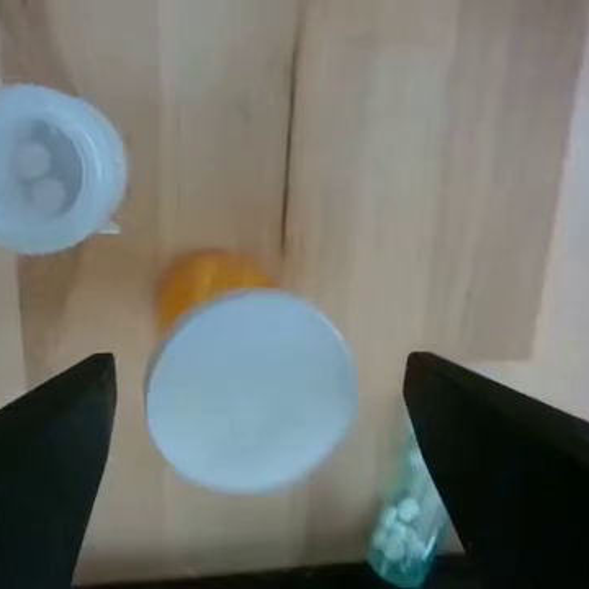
Where's the white-capped bottle at (x=33, y=167) relative to the claw, left or right? Answer: left
Sideways move to line up with the white cap at (x=252, y=393), please. Answer: left 0.003 metres
Up-down offset from the TCP line to the white cap at (x=252, y=393), per the wrist camera? Answer: down 0.018 metres
How far must the jaws travel forward to reach the level of the white-capped bottle at (x=33, y=167)? Answer: around 0.031 metres
To line the tool tip up with the white-capped bottle at (x=33, y=167), do you move up or down in the image? Answer: up
If we only count the gripper's forward direction, how far is the white cap at (x=252, y=393) from the fingertips? Answer: around 0.024 metres
